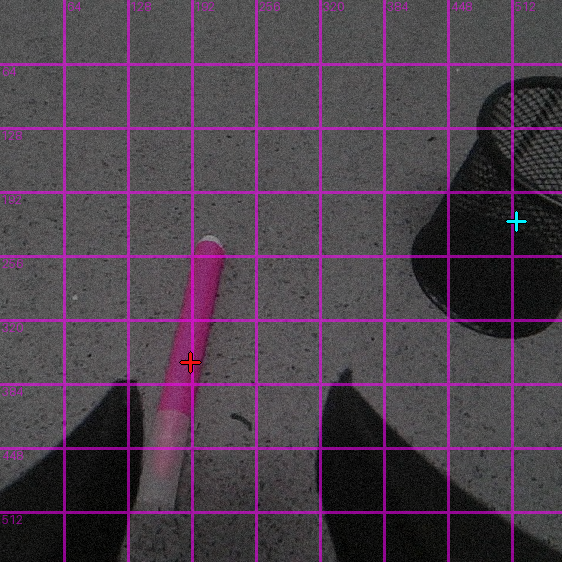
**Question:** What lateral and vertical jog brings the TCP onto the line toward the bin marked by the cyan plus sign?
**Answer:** Adjust 119mm right and 1mm up.

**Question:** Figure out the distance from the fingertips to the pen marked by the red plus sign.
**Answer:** The fingertips are 142mm from the pen marked by the red plus sign.

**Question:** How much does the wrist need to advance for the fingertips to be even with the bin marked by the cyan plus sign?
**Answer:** That'd be 134mm.

